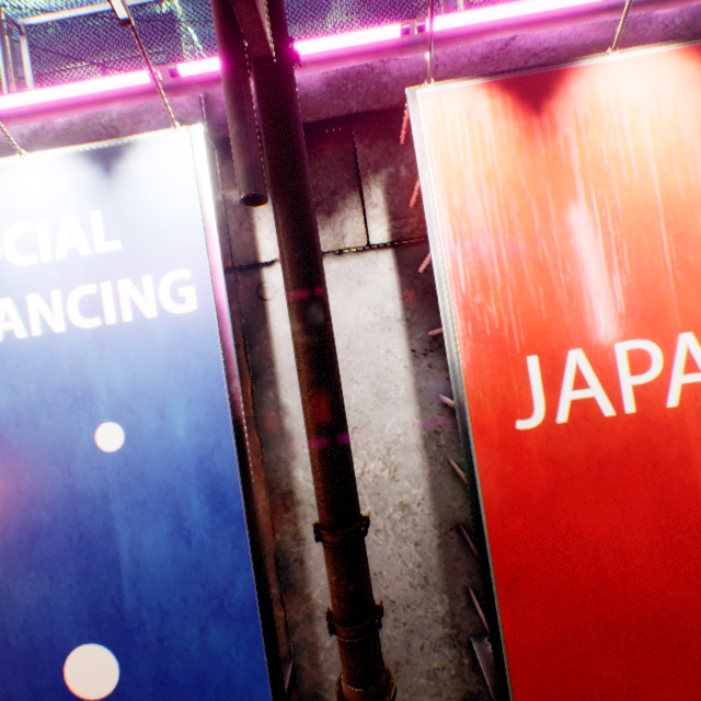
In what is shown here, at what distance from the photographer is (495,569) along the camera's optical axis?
2348 mm

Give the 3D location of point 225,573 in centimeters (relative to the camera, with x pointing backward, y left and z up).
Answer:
(-241, 86, -154)

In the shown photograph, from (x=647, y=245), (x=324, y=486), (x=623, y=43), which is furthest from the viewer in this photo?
(x=623, y=43)

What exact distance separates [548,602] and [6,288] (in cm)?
432

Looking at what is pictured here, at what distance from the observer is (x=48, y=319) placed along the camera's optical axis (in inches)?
97.3

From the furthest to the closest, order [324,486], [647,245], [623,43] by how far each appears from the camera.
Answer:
[623,43] > [647,245] > [324,486]

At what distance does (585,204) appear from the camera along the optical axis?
234cm

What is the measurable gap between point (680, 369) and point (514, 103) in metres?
2.09

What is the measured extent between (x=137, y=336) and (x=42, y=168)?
138cm

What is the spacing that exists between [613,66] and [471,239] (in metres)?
1.49

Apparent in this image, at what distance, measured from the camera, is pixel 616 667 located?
7.59 ft

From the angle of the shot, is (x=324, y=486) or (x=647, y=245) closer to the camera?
(x=324, y=486)

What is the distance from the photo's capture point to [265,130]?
5.39ft

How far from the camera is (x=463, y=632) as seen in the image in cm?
302

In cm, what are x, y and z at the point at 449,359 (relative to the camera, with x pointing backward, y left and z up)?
(-239, -68, -6)

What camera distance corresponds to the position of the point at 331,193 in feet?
9.98

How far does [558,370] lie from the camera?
2.34 meters

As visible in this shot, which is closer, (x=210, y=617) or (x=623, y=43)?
(x=210, y=617)

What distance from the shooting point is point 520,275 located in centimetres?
236

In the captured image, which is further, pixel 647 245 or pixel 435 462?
pixel 435 462

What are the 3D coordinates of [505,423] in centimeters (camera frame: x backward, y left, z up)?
(-235, -104, -49)

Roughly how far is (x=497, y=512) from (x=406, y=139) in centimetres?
302

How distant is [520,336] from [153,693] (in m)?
3.52
